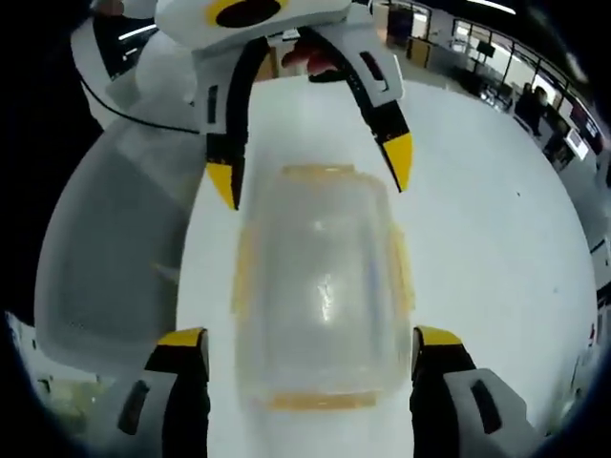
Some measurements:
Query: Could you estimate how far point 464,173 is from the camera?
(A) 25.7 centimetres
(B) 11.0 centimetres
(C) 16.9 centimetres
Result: A
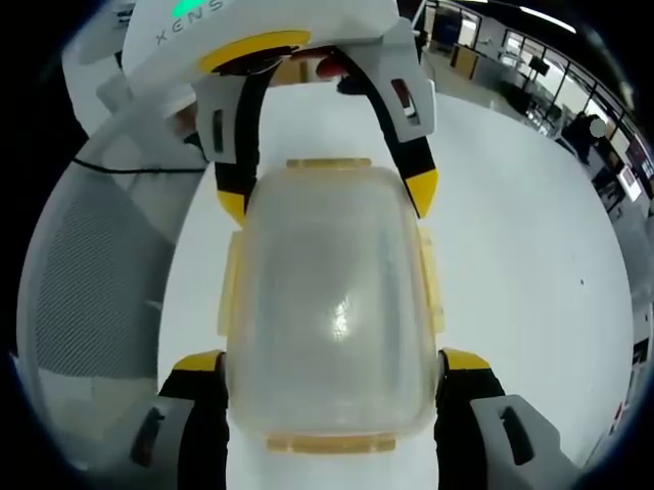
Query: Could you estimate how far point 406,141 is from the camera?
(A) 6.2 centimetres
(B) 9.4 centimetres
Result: B
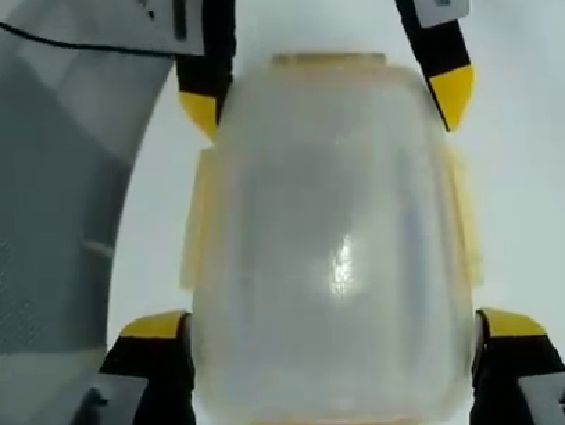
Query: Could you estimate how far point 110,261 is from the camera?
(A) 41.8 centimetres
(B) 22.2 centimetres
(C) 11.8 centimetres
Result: B
